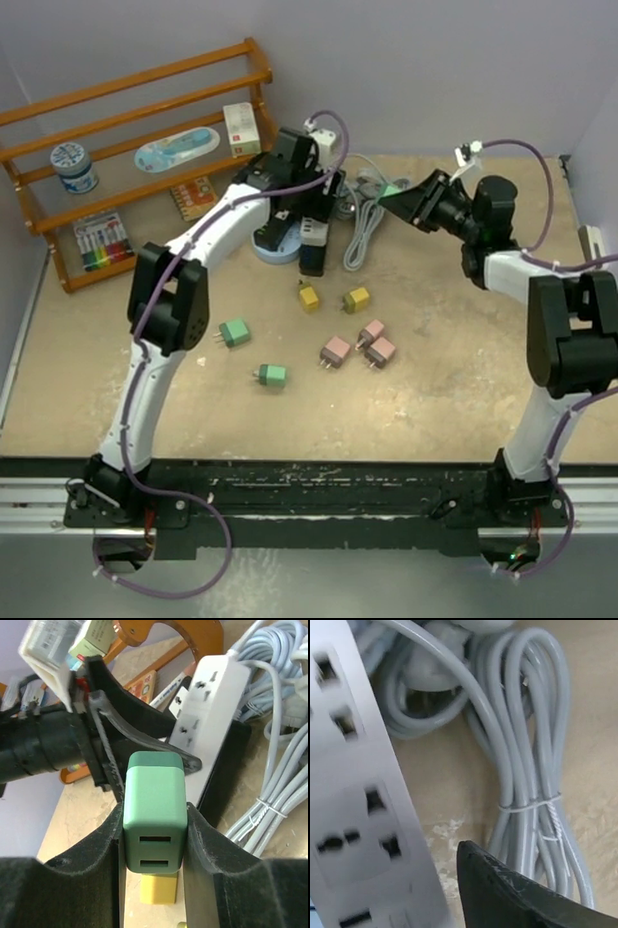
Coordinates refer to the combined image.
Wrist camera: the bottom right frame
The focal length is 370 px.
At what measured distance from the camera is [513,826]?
0.212m

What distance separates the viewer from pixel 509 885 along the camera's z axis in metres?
0.099

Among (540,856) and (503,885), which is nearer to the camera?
(503,885)

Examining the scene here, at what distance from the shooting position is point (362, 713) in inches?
4.96

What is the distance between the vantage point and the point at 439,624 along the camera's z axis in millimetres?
183

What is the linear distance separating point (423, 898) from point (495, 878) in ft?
0.214

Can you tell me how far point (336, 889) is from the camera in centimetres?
13.6

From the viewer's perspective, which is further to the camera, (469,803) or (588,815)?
(588,815)

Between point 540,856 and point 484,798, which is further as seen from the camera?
point 484,798

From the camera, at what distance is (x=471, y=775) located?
23.6 centimetres

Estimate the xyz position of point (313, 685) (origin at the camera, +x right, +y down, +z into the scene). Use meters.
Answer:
(-0.051, -0.030, 0.120)

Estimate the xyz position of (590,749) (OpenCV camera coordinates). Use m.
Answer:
(0.079, -0.016, 0.261)

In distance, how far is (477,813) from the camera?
0.237 metres

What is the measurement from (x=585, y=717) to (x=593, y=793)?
0.163ft

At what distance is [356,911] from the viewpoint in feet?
0.475

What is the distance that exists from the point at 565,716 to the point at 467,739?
0.186ft
